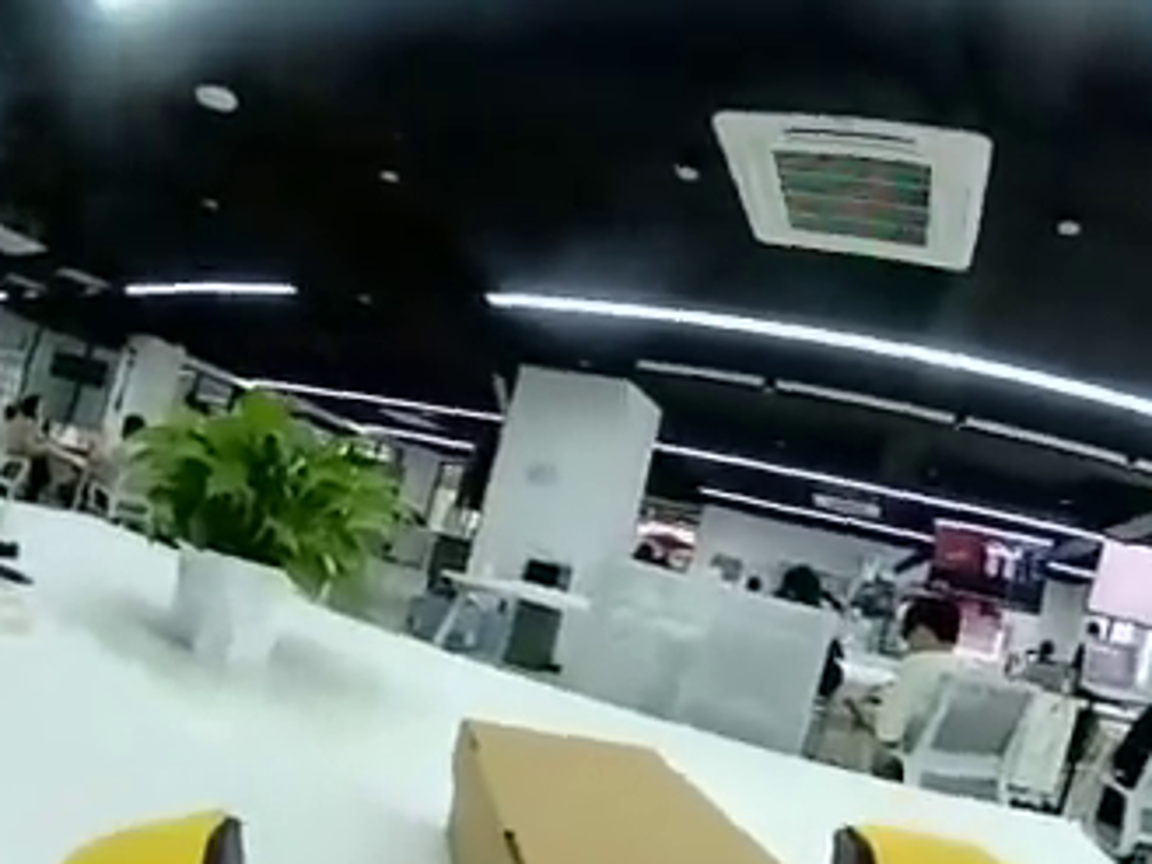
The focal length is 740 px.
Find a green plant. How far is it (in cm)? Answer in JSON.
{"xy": [250, 487], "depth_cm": 80.2}
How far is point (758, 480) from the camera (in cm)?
541.9
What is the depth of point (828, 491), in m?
5.208
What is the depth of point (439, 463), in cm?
562.3
